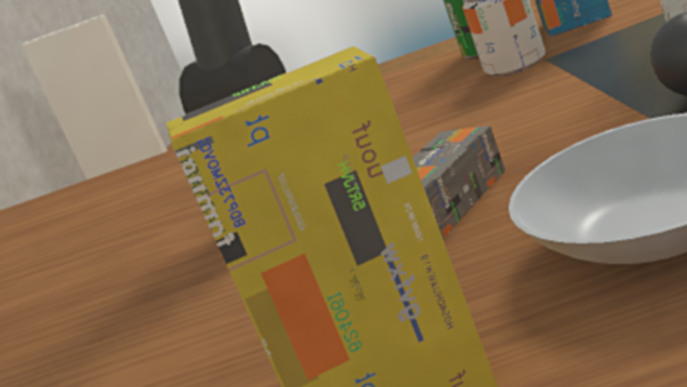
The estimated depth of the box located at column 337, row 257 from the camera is 44.5 centimeters.
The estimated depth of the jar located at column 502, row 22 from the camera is 95.0 centimeters.
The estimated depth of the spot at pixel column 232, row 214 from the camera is 42.8 centimeters.
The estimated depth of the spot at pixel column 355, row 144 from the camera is 43.2 centimeters.
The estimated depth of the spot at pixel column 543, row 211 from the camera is 60.4 centimeters.
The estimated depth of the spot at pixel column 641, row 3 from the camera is 104.7 centimeters.
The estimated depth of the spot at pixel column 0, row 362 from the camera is 77.4 centimeters.
